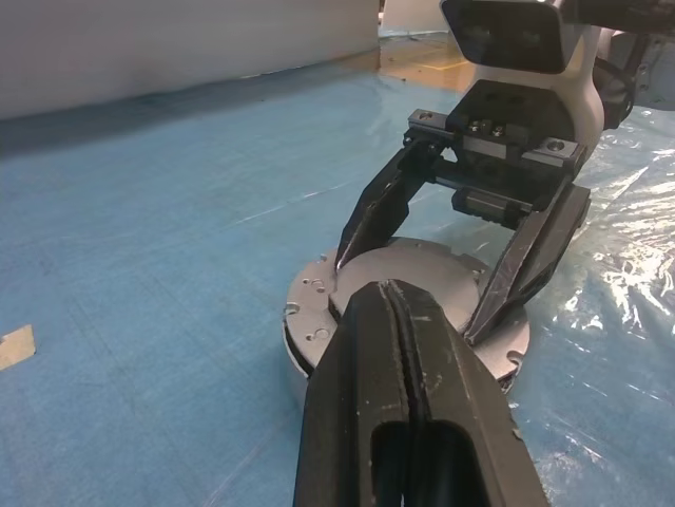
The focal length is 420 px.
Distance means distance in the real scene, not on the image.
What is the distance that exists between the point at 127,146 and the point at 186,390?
0.346 meters

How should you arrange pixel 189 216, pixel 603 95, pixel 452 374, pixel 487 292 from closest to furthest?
pixel 452 374, pixel 487 292, pixel 603 95, pixel 189 216

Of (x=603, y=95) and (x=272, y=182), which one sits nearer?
(x=603, y=95)

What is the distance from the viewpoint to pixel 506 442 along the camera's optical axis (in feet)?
0.189

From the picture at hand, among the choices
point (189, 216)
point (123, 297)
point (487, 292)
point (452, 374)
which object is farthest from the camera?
point (189, 216)

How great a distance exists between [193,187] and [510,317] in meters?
0.281

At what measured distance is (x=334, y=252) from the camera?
0.193m

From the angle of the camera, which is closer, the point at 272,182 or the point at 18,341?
the point at 18,341

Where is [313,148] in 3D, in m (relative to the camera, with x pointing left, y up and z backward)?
(0.025, 0.110, -0.419)

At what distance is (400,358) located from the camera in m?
0.069

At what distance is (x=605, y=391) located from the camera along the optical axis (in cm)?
17.1

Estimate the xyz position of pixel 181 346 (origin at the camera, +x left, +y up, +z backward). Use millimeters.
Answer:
(75, -43, -198)

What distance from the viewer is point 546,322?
0.672ft

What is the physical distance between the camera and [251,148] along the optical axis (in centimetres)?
42.2

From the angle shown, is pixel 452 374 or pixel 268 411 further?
pixel 268 411

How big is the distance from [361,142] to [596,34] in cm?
28.4

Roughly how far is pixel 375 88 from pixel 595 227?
443 mm

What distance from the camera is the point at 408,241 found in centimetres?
19.5

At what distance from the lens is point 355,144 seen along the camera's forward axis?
1.404 ft

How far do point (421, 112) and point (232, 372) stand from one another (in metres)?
0.149

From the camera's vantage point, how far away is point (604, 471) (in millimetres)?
143

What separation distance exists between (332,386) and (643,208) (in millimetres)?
331

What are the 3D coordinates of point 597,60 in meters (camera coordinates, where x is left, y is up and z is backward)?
(-0.118, 0.090, -0.185)
